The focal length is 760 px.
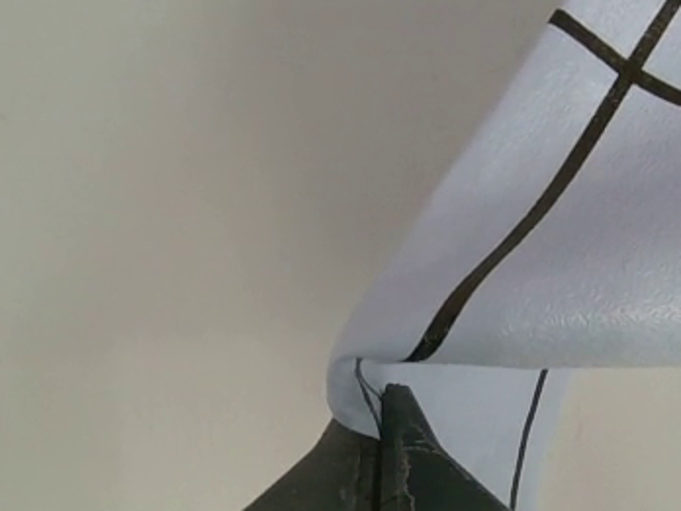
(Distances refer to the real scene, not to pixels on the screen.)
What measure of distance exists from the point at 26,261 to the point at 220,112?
3.94 inches

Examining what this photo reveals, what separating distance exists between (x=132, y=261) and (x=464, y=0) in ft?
0.538

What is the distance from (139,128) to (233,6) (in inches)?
2.46

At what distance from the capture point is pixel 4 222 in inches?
12.83

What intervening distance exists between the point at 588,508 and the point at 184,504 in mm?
145

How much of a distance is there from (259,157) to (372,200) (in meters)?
0.049

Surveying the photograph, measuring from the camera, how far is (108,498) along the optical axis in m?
0.289

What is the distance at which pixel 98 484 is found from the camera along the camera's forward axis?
291 millimetres

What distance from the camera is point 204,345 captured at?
0.959 ft

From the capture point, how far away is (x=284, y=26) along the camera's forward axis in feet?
1.024

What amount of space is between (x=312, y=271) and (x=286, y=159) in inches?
1.80

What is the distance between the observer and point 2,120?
1.104 feet

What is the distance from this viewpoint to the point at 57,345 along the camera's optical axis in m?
0.308

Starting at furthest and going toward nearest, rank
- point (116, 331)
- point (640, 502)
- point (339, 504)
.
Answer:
point (116, 331), point (640, 502), point (339, 504)

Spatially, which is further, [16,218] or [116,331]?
[16,218]

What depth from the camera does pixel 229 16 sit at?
1.048ft

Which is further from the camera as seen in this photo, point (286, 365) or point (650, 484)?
point (286, 365)

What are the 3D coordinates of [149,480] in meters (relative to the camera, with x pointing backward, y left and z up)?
(-0.287, 0.072, -0.085)

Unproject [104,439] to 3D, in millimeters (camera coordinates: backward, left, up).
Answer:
(-295, 90, -71)

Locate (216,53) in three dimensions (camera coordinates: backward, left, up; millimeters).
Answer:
(-318, 50, 81)

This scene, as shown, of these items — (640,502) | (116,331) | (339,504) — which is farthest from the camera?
(116,331)

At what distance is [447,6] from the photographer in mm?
297

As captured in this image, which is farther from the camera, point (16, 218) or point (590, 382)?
point (16, 218)
